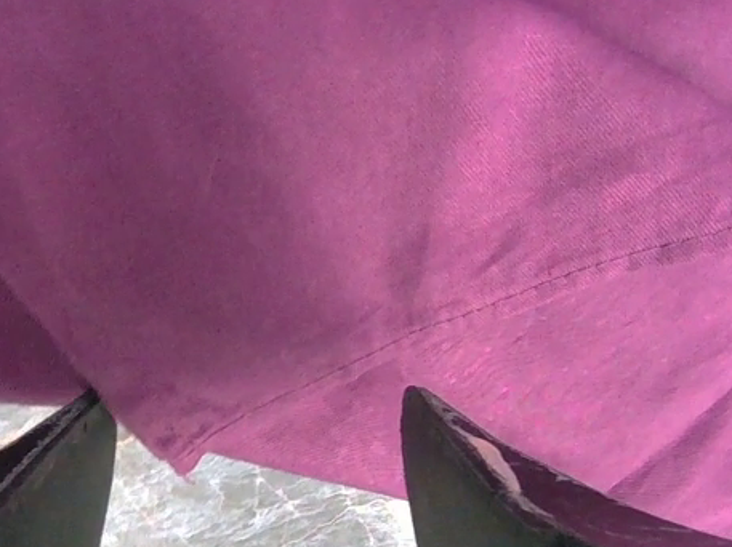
I need to know whether the cloth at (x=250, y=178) is less than 21 mm from the hand's fingertips. Answer yes or no.
No

